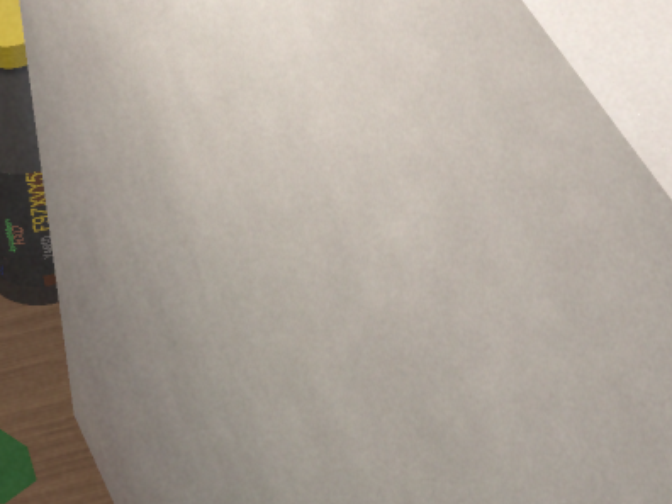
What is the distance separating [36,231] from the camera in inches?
32.54

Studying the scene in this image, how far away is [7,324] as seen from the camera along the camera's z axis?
861 mm

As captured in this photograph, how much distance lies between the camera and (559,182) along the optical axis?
26.9 cm

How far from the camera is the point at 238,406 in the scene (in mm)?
513

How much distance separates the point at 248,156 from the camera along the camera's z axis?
1.382 feet

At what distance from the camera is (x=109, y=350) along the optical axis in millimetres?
685

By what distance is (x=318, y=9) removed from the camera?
344 mm
